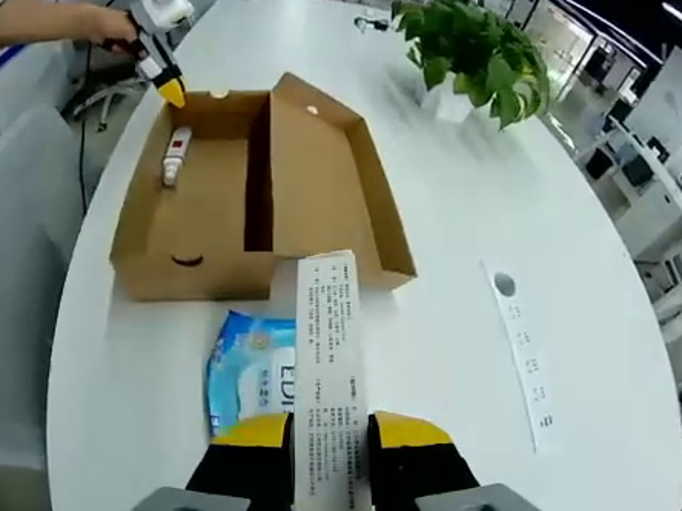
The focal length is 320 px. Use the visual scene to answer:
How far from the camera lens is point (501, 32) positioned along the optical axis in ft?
1.47

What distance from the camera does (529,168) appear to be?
0.67 meters

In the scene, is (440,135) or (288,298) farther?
(440,135)

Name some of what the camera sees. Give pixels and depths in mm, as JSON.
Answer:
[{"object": "brown shoe box", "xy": [200, 209], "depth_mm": 384}, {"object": "white bottle", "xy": [172, 152], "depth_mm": 391}, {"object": "blue soft pack", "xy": [241, 370], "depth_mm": 259}, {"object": "potted plant", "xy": [476, 48], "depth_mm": 483}, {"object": "long white strip", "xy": [523, 355], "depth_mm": 375}, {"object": "long white printed pack", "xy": [331, 370], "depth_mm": 112}]

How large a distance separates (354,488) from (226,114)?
19.05 inches

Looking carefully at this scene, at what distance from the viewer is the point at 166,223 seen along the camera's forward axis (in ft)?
1.19

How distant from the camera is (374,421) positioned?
9.9 centimetres

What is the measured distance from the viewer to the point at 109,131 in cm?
146.1

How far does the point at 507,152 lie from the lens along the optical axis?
0.68 m

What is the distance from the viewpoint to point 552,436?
31.4cm

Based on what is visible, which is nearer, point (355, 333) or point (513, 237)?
point (355, 333)

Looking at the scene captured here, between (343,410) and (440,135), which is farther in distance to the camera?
(440,135)

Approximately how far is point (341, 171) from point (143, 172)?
261 millimetres

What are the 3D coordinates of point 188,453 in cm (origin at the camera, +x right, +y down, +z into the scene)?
(-14.1, 18.3, 23.4)

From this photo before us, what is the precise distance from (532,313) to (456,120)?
47.9cm

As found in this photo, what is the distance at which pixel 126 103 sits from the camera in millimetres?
1622

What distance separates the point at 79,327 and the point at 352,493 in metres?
0.34

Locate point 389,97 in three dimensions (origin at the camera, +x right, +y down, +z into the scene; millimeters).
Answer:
(112, -362, 673)
